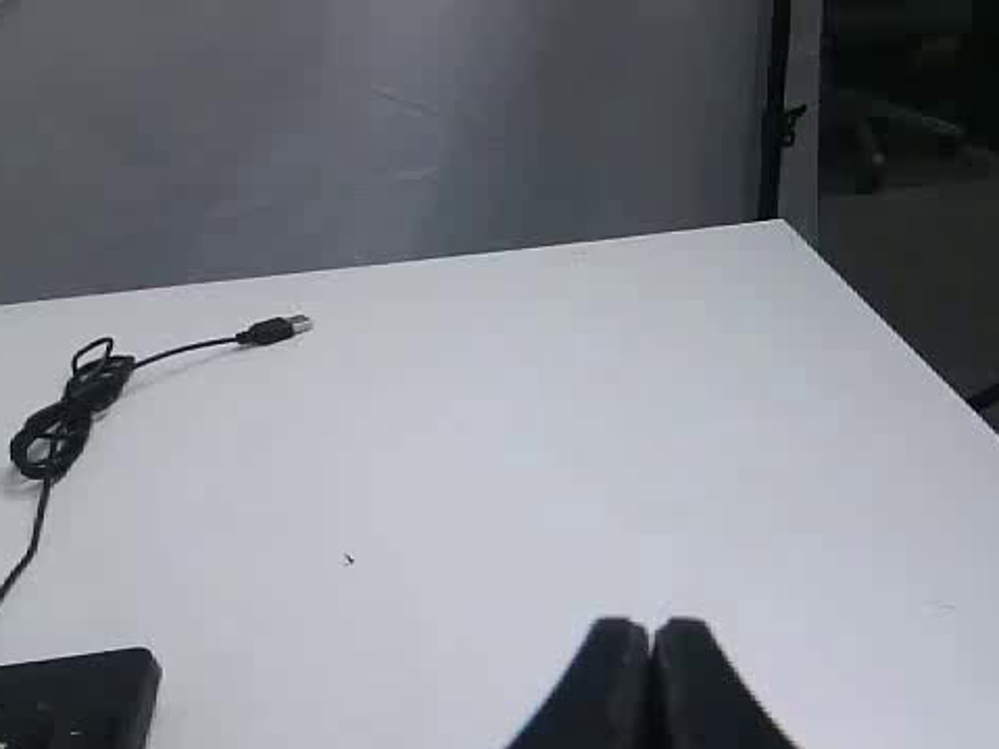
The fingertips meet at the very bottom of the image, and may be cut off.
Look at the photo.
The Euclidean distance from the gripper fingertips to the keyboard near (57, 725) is 23.4 cm.
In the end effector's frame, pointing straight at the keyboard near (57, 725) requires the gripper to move down.
